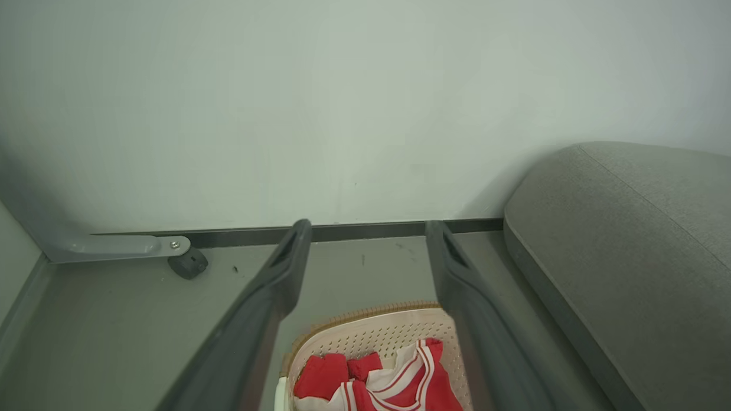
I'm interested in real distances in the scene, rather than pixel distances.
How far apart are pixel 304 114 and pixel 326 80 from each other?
62 millimetres

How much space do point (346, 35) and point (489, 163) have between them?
39.3 centimetres

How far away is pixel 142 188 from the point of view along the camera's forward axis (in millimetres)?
466

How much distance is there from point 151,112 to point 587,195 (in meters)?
0.71

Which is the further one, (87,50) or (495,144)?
(495,144)

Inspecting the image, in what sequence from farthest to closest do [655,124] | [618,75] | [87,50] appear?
1. [655,124]
2. [618,75]
3. [87,50]

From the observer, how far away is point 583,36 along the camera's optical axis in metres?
0.46

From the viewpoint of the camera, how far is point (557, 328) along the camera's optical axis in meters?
0.58

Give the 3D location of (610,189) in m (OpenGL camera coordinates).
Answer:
(0.421, 0.028, -0.468)

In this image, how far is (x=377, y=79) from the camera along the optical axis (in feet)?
1.45

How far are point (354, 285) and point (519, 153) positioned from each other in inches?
17.82

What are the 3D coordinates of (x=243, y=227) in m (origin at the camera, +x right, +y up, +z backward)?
(-0.245, -0.047, -0.576)

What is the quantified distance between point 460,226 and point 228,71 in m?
0.60

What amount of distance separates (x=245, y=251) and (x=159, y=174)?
216mm

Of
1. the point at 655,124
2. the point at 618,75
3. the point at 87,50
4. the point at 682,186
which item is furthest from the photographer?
the point at 655,124

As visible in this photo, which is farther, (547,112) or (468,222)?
(468,222)

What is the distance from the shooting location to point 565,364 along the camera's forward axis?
52.7cm

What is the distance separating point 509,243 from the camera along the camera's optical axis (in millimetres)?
657

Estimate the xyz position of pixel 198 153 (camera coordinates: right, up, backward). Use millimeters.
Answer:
(-262, 83, -452)

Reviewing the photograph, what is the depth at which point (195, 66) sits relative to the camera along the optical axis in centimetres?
37.4

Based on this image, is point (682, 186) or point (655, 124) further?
point (655, 124)

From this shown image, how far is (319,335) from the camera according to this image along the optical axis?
36.4cm

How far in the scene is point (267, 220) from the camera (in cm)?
57.9
